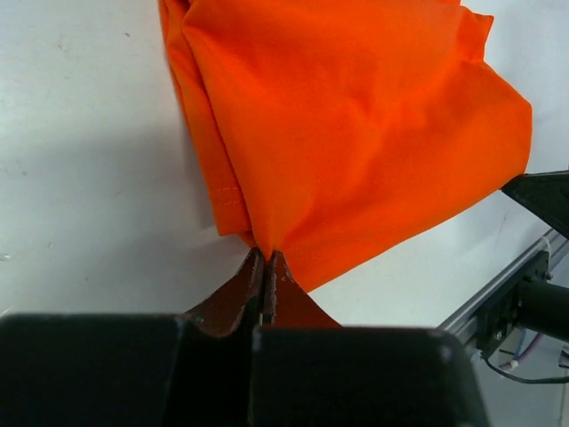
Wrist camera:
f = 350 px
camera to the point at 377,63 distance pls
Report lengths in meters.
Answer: 0.193 m
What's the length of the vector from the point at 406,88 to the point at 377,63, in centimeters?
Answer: 3.8 cm
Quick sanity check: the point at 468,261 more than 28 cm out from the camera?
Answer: yes
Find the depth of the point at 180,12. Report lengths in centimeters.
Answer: 14.4 cm
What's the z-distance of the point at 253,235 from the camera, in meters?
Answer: 0.153 m
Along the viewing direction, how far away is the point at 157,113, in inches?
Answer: 6.0 in
